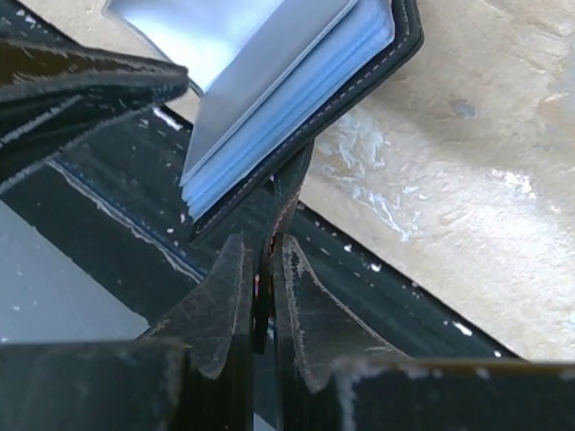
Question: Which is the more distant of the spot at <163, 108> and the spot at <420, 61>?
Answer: the spot at <163, 108>

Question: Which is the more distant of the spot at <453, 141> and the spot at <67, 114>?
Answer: the spot at <453, 141>

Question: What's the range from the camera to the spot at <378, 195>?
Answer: 23.1 centimetres

